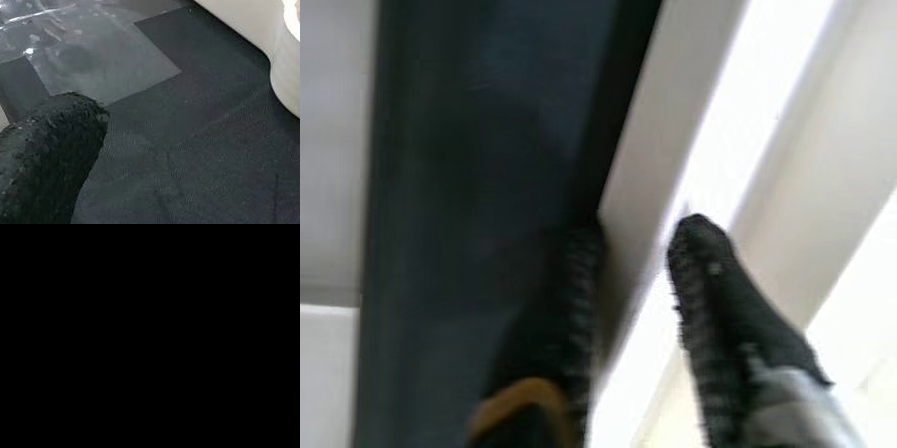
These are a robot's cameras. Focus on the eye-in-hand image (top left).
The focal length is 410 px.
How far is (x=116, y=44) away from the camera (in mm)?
242

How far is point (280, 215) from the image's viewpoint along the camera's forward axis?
6.67 inches

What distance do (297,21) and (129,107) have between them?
92 millimetres

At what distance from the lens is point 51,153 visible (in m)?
0.076

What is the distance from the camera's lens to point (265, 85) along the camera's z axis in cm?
21.7

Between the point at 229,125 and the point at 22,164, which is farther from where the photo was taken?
the point at 229,125

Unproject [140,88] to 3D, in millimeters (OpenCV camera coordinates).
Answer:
(-5, -12, 218)

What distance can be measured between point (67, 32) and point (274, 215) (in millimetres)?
157

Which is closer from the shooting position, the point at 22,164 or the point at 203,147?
the point at 22,164

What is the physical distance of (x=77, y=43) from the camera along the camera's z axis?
24.3 cm

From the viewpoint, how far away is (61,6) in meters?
0.267

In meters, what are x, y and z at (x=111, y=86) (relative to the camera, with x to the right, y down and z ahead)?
(-0.021, -0.013, 0.220)

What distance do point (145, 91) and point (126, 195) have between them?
0.061m

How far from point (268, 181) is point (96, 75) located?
106 millimetres

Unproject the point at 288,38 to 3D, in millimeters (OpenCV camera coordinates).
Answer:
(61, -32, 176)

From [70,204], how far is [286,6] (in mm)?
140

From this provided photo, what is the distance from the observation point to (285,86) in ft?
0.633

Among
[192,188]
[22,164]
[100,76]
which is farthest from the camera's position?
[100,76]

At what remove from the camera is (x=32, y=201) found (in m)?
0.069

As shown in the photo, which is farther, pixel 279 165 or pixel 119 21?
pixel 119 21

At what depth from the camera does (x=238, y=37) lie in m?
0.243

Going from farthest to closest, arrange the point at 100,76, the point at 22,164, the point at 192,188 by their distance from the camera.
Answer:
the point at 100,76
the point at 192,188
the point at 22,164

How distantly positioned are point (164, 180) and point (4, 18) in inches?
6.02
